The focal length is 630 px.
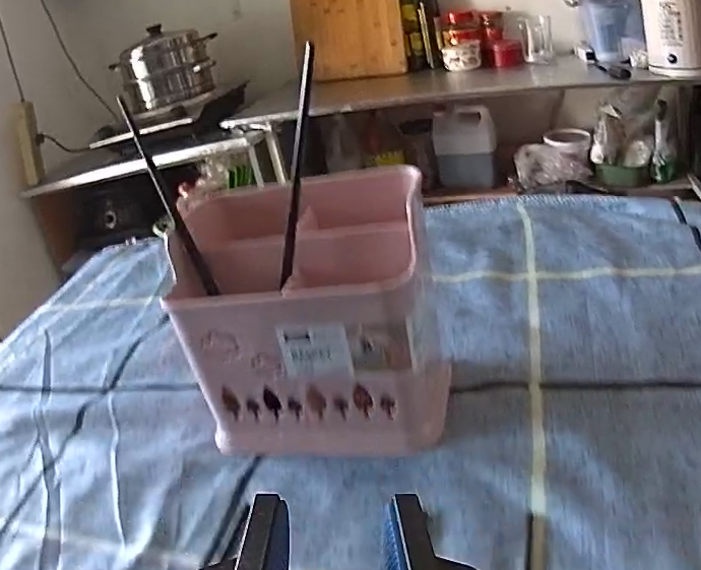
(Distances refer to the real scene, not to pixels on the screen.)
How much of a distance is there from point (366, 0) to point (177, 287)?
1421 millimetres

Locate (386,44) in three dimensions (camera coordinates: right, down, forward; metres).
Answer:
(0.098, -0.644, 1.581)

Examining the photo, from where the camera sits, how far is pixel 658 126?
1434 millimetres

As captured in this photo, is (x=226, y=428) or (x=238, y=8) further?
(x=238, y=8)

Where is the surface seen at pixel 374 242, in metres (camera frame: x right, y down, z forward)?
(0.013, -0.024, 0.349)

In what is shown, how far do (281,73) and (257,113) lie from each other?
0.408 meters

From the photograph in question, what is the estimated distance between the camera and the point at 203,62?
5.061 ft

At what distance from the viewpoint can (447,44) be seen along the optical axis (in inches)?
60.92

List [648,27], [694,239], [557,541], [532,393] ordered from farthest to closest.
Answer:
[648,27] > [694,239] > [532,393] > [557,541]

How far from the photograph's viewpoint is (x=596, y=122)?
4.776 ft

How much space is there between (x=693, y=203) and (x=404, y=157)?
115.6cm

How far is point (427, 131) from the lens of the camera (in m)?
1.637

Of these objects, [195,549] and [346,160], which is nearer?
[195,549]

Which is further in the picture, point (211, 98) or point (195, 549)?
point (211, 98)

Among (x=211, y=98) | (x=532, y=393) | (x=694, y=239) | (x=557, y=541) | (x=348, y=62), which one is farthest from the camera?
(x=348, y=62)

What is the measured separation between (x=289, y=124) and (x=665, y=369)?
1217 mm

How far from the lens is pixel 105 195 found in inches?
65.89

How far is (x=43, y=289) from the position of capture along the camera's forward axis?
1642mm

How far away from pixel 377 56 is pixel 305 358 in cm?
142.3

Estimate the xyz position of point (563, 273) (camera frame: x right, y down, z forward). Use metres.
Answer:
(0.178, -0.012, 0.505)

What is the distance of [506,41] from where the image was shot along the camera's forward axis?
4.902 feet

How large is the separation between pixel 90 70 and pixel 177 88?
1.676ft

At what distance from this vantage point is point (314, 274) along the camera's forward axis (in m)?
0.365
